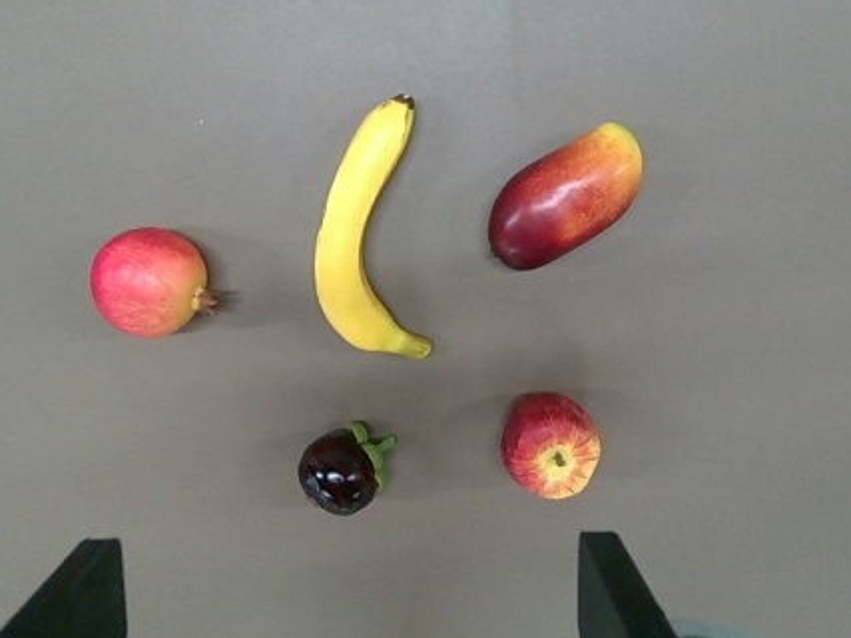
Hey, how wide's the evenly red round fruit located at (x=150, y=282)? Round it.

8 centimetres.

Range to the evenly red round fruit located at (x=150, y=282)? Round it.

52 centimetres.

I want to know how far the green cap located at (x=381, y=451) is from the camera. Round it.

58 centimetres.

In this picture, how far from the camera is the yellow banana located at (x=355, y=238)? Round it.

54 centimetres.

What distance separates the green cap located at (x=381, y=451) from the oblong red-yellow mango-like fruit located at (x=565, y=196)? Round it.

24 centimetres.

